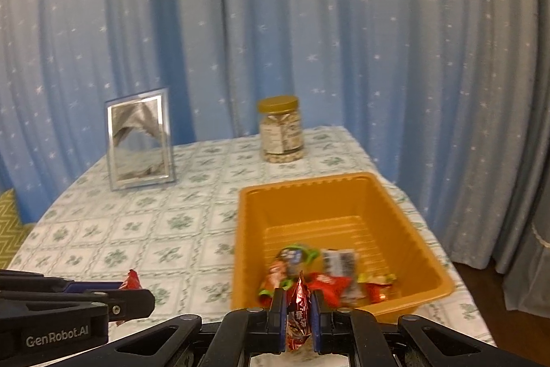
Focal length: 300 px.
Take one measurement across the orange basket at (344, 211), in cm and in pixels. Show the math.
Real size ≈ 22.8 cm
Opposite edges: (236, 235), (432, 252)
Size in the image = sqrt((432 - 236)^2 + (252 - 235)^2) = 197 px
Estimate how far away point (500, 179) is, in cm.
105.3
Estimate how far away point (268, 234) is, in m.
0.462
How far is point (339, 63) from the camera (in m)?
0.780
